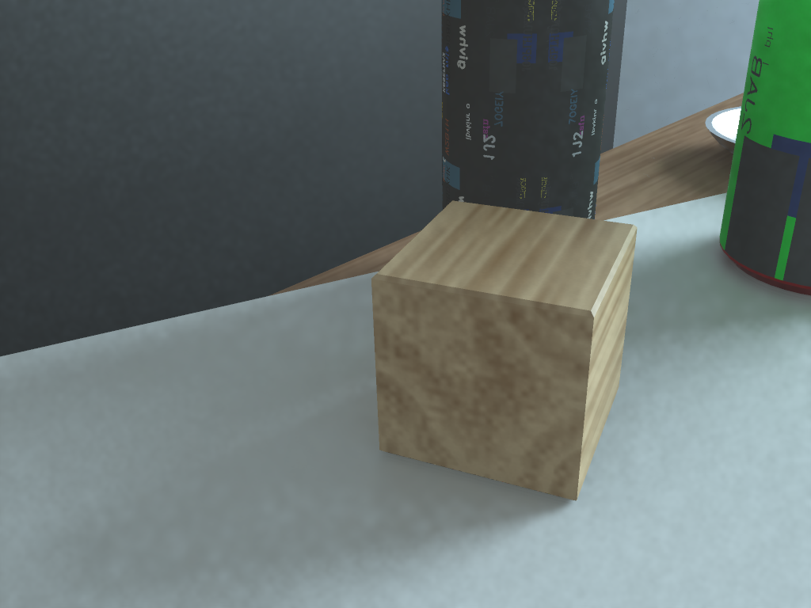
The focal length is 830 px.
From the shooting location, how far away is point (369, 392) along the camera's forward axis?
23.0 centimetres

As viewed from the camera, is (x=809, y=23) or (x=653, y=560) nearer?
(x=653, y=560)

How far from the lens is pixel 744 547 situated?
17.5cm

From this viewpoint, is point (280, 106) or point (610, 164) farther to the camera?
point (280, 106)

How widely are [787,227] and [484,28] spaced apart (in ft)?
0.382

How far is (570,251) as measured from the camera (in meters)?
0.191

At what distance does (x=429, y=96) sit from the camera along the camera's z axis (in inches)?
31.17

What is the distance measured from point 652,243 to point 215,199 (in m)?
0.424

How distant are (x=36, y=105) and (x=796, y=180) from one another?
0.460 m

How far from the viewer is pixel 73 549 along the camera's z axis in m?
0.179

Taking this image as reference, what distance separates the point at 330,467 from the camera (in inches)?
7.93

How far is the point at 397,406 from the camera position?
0.645 ft

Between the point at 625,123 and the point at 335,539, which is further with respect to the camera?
the point at 625,123

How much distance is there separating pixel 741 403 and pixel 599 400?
0.170 ft

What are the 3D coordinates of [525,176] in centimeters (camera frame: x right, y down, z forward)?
(3.6, -3.9, 25.3)

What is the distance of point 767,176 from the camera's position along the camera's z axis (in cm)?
26.5

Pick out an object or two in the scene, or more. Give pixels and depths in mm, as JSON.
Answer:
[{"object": "block", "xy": [503, 343], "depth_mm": 177}]

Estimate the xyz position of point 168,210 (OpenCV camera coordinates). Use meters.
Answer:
(-0.179, -0.071, 0.627)
